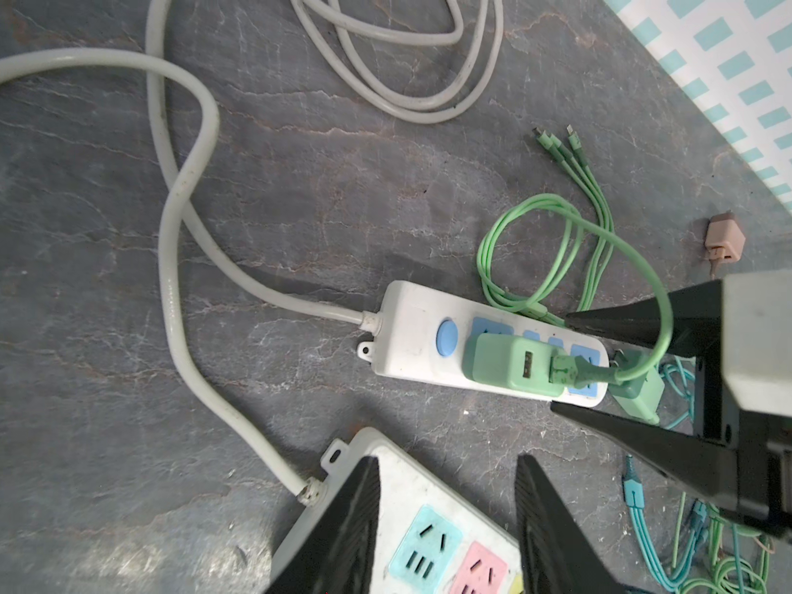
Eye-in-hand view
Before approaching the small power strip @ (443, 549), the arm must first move 1 millimetre to the right and 119 millimetres down.
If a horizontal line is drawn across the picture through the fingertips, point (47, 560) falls below it.
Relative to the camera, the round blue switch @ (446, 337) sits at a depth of 198 millimetres.
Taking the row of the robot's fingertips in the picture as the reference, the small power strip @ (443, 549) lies below it.
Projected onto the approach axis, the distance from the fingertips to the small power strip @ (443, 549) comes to 43 millimetres.
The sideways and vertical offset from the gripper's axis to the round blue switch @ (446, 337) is 3 millimetres to the right and 26 millimetres down.
